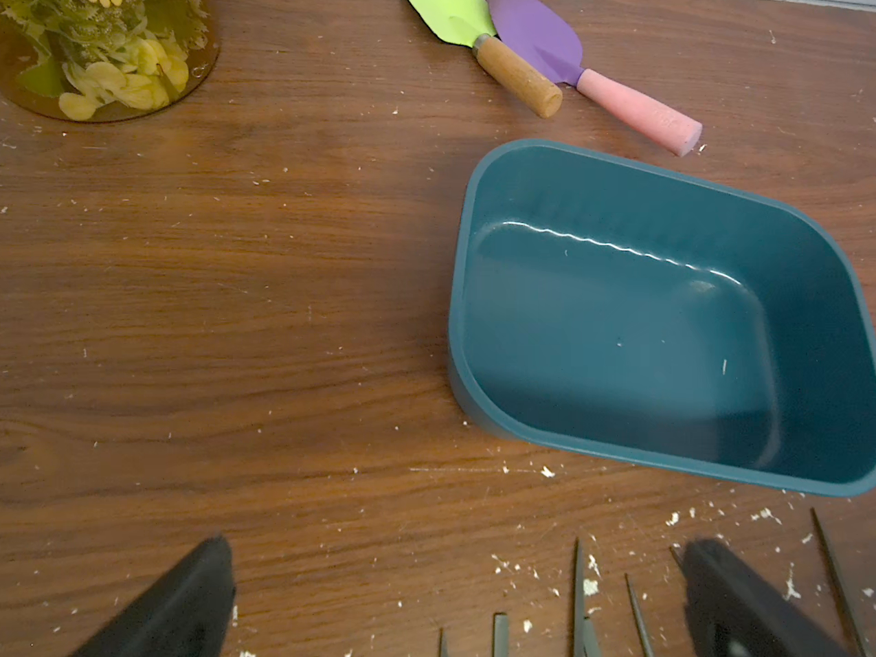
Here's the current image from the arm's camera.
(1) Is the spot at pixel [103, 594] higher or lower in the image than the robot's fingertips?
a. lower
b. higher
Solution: a. lower
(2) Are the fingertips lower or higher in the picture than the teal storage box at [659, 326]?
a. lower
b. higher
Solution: a. lower
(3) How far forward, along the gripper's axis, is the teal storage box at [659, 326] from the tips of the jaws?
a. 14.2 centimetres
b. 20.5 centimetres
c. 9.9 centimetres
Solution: b. 20.5 centimetres
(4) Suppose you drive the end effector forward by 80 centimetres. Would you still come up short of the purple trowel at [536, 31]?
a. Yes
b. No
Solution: b. No
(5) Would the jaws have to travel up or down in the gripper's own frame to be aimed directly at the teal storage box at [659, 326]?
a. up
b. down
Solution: b. down
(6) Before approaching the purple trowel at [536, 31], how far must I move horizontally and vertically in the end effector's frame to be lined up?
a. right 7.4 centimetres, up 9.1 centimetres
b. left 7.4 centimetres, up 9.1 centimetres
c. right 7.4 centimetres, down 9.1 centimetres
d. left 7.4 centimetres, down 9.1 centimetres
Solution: a. right 7.4 centimetres, up 9.1 centimetres
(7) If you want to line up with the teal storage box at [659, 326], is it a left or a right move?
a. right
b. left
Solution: a. right
